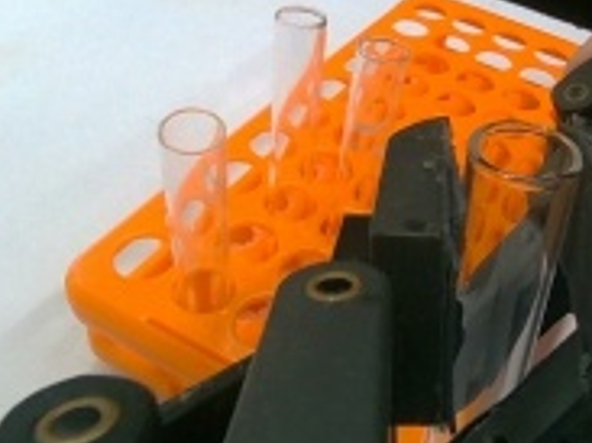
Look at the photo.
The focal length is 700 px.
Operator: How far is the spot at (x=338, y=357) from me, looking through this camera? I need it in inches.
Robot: 2.5 inches
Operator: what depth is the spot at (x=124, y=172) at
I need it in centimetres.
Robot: 32.8 centimetres
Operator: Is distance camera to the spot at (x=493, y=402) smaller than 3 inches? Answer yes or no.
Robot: No
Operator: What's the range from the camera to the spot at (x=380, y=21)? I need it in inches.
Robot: 13.3 inches
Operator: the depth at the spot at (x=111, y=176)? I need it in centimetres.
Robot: 32.6 centimetres
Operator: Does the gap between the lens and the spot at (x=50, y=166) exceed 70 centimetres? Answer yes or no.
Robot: No
